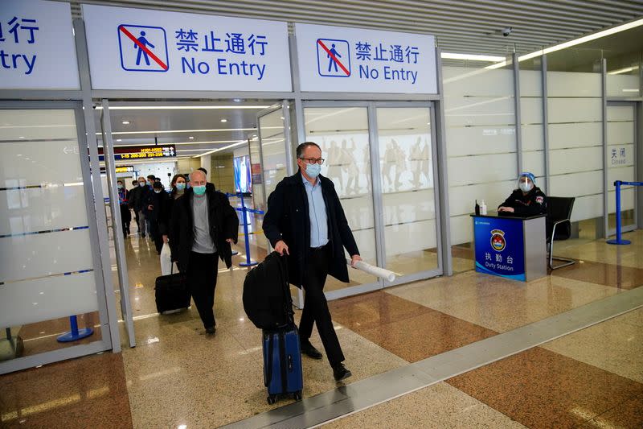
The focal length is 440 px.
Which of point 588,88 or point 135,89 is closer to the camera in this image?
point 135,89

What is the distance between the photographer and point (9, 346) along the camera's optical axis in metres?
3.72

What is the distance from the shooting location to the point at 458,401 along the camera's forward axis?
9.02 ft

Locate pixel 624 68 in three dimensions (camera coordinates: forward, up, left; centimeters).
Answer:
(786, 261, -545)

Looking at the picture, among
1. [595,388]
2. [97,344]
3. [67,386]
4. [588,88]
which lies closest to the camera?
[595,388]

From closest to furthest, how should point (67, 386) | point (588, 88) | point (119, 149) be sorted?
point (67, 386), point (588, 88), point (119, 149)

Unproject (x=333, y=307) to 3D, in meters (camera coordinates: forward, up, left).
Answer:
(4.86, -1.04, -0.13)

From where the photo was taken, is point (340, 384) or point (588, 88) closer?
point (340, 384)

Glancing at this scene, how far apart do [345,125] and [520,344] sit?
2988 millimetres

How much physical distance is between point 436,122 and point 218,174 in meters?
22.8

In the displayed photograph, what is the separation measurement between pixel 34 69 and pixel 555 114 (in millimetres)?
7191

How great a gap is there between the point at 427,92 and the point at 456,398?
389cm

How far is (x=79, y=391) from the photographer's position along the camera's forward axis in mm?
3248

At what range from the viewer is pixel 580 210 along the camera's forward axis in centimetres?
749

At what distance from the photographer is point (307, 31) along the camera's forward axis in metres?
4.71

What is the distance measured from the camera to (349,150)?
17.1 feet

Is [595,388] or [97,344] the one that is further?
[97,344]

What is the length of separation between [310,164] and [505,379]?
78.5 inches

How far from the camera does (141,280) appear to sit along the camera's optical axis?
678 cm

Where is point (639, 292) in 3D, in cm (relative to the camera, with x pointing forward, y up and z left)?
(458, -82, -333)

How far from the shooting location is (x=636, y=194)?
8.29 meters

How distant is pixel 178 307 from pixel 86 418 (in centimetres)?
218

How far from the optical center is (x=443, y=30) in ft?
21.3
